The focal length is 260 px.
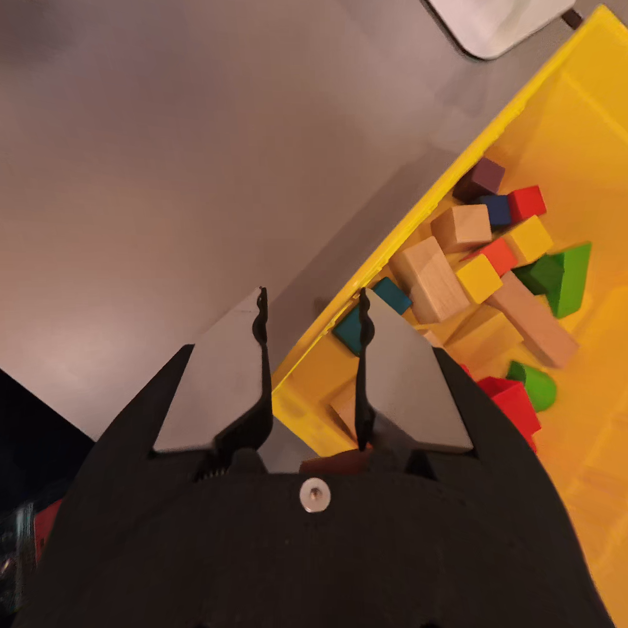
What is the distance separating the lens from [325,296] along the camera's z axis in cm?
21.7

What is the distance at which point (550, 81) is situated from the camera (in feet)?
0.58

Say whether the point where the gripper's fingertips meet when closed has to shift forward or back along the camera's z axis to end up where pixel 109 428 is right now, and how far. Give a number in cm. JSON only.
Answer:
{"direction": "back", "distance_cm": 8.8}

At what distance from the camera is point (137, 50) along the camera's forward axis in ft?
0.70

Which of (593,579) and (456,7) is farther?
(456,7)

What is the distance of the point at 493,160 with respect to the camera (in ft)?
0.76

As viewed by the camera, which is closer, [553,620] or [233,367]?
[553,620]

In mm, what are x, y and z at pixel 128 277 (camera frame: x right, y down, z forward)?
(-138, -27, 197)

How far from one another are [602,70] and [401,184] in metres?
0.13

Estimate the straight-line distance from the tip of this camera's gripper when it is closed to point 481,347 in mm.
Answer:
158

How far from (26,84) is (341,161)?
0.25 metres

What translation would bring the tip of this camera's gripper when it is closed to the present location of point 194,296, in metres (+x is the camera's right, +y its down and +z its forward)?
(-0.091, 0.001, 0.050)

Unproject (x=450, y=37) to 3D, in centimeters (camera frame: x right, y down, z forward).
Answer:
(13.3, -26.9, 25.6)

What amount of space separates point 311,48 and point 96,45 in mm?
173

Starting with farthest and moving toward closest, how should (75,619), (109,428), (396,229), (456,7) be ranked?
(456,7) > (396,229) > (109,428) > (75,619)

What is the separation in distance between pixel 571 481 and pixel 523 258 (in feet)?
0.55

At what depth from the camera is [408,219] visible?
123 millimetres

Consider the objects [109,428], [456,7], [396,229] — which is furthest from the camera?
[456,7]

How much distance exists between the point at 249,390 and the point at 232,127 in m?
0.23

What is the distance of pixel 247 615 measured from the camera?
0.121 ft

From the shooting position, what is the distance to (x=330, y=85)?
0.767 feet

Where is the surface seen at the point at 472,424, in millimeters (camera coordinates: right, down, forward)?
(40, 28, 67)

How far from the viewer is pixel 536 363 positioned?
0.763 ft

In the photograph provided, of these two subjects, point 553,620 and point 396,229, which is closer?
point 553,620

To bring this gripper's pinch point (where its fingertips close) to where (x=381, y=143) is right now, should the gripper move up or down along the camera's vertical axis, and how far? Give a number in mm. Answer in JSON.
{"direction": "up", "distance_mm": 138}

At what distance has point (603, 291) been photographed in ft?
0.80

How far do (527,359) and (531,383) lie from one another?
1.10 inches
